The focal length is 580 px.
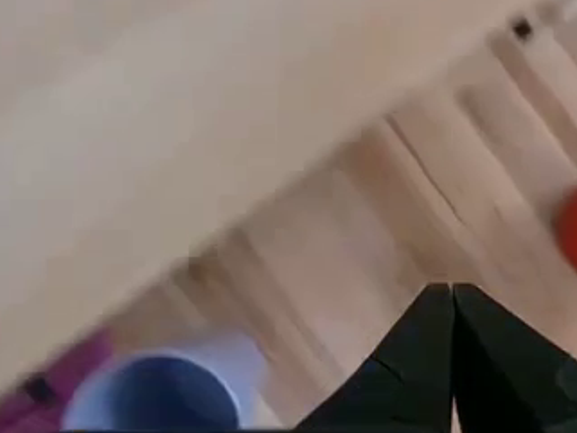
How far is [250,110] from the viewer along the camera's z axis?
10.12 inches

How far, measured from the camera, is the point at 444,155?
1.274 ft

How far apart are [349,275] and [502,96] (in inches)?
6.43

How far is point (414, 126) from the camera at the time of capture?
0.392 metres

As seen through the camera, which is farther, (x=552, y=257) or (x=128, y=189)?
(x=552, y=257)

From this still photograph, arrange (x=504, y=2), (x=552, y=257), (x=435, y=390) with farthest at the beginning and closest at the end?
(x=552, y=257) > (x=504, y=2) > (x=435, y=390)

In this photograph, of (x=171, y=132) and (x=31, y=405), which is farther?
(x=31, y=405)

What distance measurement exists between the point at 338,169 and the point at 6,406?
258 millimetres

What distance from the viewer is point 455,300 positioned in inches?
3.63

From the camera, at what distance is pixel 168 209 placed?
0.847 ft

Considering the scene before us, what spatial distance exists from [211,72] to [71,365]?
0.235 meters

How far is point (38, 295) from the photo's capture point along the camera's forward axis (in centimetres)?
26.2

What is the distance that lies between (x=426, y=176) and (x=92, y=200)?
217 mm

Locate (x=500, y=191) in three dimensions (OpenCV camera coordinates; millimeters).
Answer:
(146, -17, 384)

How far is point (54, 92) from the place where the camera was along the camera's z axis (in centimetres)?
26.5

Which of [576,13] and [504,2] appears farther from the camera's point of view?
[576,13]

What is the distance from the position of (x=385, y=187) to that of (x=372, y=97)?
146 mm

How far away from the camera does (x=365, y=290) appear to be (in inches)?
15.36

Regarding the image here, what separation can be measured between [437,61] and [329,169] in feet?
0.508

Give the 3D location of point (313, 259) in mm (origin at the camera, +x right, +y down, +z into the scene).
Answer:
(19, 29, 394)

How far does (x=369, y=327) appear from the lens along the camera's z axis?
38.9cm

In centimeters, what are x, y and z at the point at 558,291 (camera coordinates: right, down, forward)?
(18.6, 5.2, 37.7)

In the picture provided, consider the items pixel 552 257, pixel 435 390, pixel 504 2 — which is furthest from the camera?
pixel 552 257
